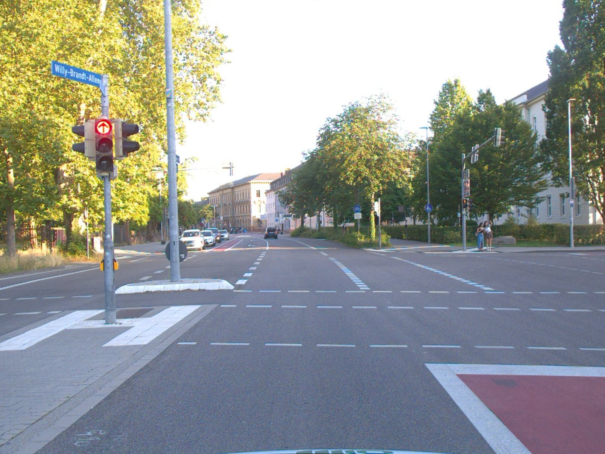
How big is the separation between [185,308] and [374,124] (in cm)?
3238

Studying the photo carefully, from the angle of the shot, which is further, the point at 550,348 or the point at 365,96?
the point at 365,96

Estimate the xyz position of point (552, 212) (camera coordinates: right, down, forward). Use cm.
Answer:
(2440, -138, 5912)

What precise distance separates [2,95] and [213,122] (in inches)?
733

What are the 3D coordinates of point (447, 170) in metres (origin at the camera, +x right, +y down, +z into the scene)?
(10.98, -4.05, 45.95)

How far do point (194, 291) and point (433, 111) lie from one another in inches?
1781

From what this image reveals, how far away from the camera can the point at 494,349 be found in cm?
779

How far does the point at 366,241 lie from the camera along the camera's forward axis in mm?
43955

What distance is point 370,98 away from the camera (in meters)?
43.1

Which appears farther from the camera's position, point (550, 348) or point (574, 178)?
point (574, 178)

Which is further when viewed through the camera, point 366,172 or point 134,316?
point 366,172

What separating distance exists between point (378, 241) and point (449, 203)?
275 inches

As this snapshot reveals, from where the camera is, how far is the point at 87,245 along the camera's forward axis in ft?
122

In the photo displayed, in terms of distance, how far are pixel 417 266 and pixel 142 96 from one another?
23647mm

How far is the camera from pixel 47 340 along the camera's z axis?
28.9 feet

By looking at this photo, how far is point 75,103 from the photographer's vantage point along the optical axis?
30.3 metres

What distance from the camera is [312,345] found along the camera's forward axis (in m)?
7.98

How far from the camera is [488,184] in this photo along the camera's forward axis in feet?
146

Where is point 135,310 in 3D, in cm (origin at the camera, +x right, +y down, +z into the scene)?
(-325, 154, 1193)

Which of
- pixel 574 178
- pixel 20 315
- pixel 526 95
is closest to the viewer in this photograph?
pixel 20 315

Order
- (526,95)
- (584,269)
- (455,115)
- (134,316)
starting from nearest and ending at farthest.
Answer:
(134,316)
(584,269)
(455,115)
(526,95)

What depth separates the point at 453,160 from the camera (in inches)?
1870

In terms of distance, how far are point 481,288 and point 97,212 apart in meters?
28.1
